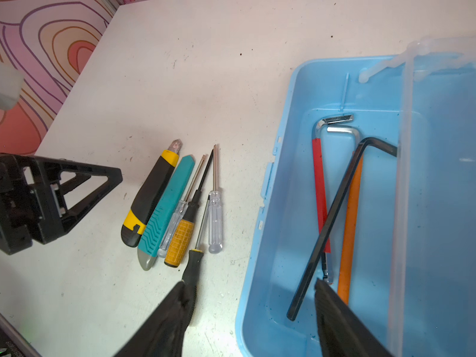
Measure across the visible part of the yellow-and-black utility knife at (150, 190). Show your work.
Physical size: about 3.5 cm
Edges: (141, 186), (161, 196)
Size in the image = sqrt((161 - 141)^2 + (196 - 186)^2) = 22 px
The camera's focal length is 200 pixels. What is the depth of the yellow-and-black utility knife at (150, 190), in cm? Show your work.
Depth = focal length * physical size / size in the image = 200 * 3.5 / 22 = 31.8 cm
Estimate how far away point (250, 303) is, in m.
0.166
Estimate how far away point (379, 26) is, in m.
0.288
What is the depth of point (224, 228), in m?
0.262
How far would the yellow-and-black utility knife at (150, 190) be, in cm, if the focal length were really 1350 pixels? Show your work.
Depth = focal length * physical size / size in the image = 1350 * 3.5 / 22 = 214.8 cm
